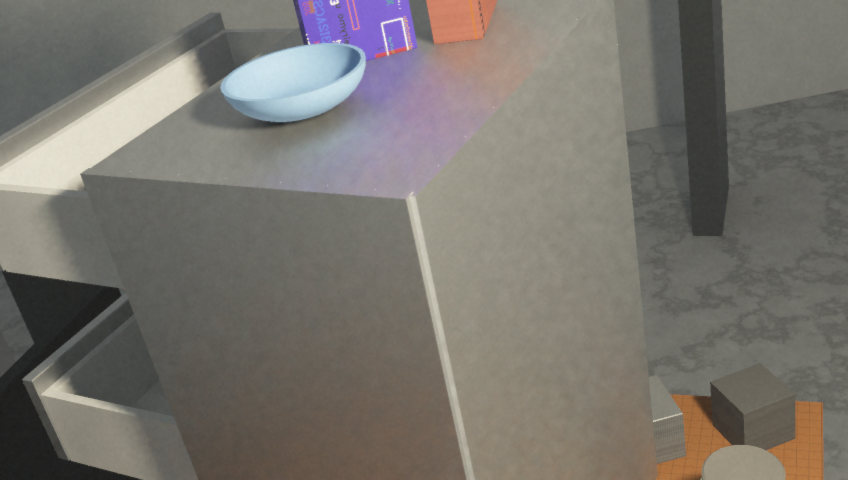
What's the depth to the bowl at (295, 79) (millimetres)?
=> 711 millimetres
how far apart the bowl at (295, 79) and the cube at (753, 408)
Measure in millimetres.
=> 573 millimetres
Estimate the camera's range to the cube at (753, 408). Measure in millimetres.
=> 1004 millimetres
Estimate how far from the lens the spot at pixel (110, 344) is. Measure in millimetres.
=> 905 millimetres
